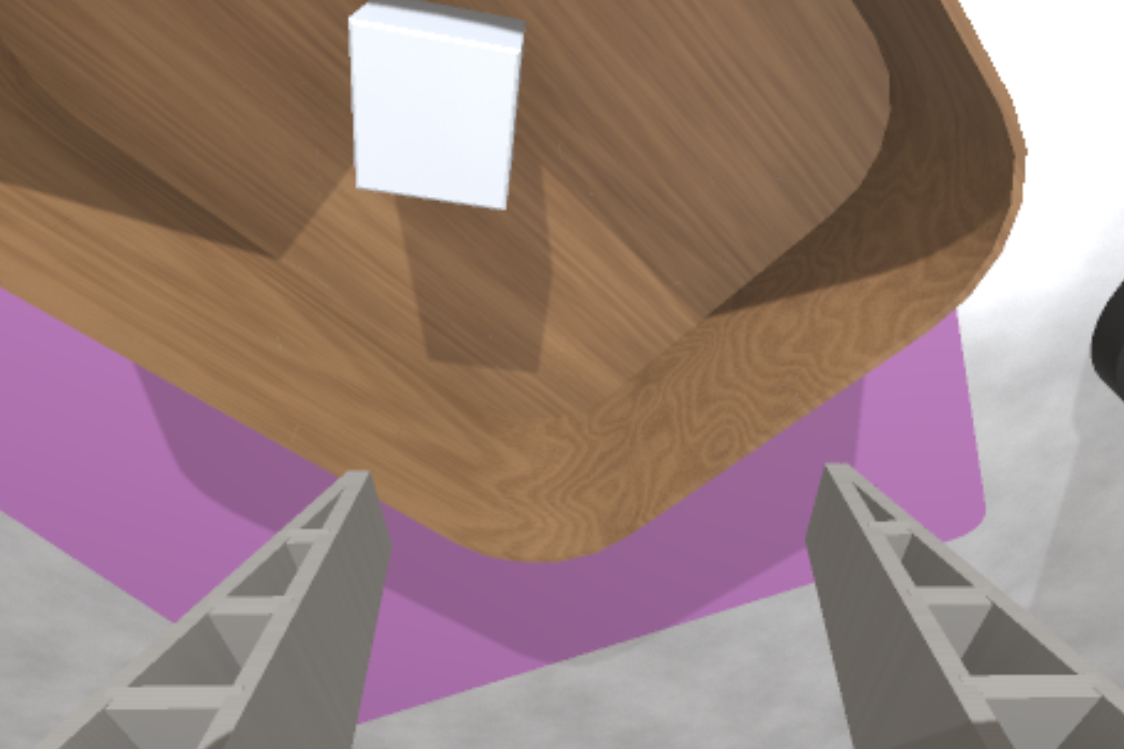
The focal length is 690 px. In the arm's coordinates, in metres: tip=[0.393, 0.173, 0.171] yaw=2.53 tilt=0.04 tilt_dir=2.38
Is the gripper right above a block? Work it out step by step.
Block: at (433, 100)
Where the gripper would land: (571, 137)
Gap right in the image ≈ -0.036 m
Gap up in the image ≈ 0.024 m
Image right, in the arm's axes = (cos(yaw), sin(yaw)) = (cos(2.53), sin(2.53)) = (-0.819, 0.574)
Image up, in the arm's axes = (-sin(yaw), cos(yaw)) = (-0.574, -0.819)
Move = gap right × image right + gap up × image up = -0.036 × (-0.819, 0.574) + 0.024 × (-0.574, -0.819) = (0.016, -0.040) m
Target = tip + move = (0.393, 0.173) + (0.016, -0.040) = (0.409, 0.133) m
Distance to move = √(0.016² + (-0.040)²) = 0.043 m
Lined up (within 0.02 m)? 0.043 ≥ 0.02, so no
